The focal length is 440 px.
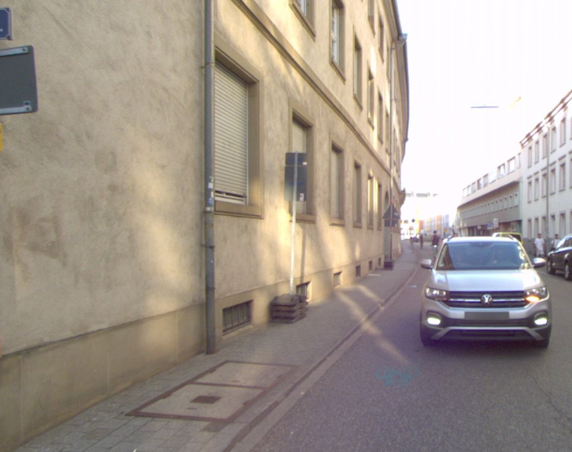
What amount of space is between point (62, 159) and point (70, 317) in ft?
4.28

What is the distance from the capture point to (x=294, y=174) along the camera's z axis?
8.05m

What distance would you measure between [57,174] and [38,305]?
3.44 feet

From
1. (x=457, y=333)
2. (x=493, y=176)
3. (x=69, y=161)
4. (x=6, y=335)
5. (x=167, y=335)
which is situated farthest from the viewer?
(x=493, y=176)

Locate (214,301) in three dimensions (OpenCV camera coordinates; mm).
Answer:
(-846, 1018, 6380)

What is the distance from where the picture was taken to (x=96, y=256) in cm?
458

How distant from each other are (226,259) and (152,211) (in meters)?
1.65

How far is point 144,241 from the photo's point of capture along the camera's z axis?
5.16m

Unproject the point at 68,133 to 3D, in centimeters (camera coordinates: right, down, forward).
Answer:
(-168, -76, 435)

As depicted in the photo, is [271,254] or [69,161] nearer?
[69,161]

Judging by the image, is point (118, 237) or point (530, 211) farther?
point (530, 211)

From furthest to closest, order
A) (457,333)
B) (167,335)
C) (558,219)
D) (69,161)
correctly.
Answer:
(558,219), (167,335), (457,333), (69,161)

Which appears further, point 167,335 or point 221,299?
point 221,299

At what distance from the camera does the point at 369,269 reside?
17027mm

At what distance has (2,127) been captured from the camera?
132 inches

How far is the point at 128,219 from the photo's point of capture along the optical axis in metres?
4.98

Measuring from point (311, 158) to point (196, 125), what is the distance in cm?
459

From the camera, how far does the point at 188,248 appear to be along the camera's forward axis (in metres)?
5.83

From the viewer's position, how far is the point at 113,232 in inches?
188

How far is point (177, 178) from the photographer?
566 cm

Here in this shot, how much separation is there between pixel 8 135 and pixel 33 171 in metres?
0.83

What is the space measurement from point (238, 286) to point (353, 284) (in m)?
7.64

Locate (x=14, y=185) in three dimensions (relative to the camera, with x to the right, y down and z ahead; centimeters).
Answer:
(-185, -28, 391)
